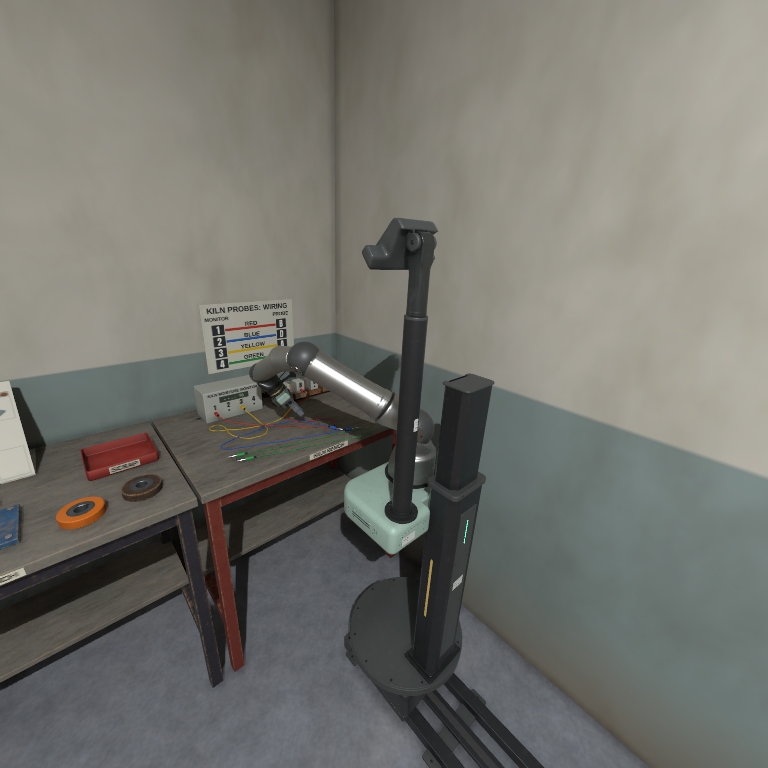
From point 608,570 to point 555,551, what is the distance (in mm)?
164

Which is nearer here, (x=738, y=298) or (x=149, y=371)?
(x=738, y=298)

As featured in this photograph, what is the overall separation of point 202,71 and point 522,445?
1729 mm

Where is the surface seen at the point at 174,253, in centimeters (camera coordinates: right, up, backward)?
(-79.4, 49.5, -134.3)

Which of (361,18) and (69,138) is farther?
(361,18)

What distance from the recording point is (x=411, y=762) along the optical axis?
1150 millimetres

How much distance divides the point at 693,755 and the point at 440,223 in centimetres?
186.1

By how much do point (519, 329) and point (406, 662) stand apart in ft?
3.898

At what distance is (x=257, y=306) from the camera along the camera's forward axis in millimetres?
1615

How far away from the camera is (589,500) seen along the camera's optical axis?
1.122 meters

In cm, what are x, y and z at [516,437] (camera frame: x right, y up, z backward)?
(47.4, -19.1, -126.7)

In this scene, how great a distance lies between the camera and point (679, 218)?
82.8 cm

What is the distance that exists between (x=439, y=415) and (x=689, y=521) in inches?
33.29

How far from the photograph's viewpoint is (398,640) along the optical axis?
1273 millimetres

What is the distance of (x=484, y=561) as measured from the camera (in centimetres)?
150.6

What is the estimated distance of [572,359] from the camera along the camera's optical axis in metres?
1.070

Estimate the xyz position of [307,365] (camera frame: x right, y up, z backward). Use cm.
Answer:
(-21.3, 5.2, -98.9)

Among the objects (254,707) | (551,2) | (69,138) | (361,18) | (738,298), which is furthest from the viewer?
(361,18)

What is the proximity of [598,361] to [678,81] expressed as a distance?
64.8 centimetres

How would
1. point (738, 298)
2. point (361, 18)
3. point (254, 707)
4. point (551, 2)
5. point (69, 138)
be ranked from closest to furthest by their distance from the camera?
point (738, 298) → point (551, 2) → point (69, 138) → point (254, 707) → point (361, 18)

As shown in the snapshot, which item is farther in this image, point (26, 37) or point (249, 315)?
point (249, 315)

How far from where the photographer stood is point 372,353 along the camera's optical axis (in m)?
1.762

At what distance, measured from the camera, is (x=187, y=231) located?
135.1 cm
